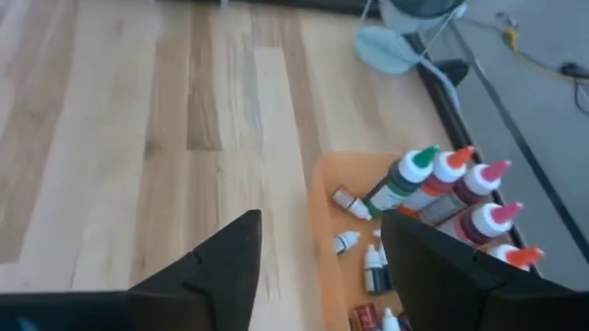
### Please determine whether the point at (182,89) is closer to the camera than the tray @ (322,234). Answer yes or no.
no

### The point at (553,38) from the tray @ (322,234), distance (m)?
about 3.255 m

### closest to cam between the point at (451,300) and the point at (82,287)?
the point at (451,300)

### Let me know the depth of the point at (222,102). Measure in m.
about 0.409 m

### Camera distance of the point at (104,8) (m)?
about 0.448 m

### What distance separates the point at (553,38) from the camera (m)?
about 2.616 m

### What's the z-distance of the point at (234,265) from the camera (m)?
about 0.074 m

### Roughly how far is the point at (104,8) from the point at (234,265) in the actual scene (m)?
about 0.509 m

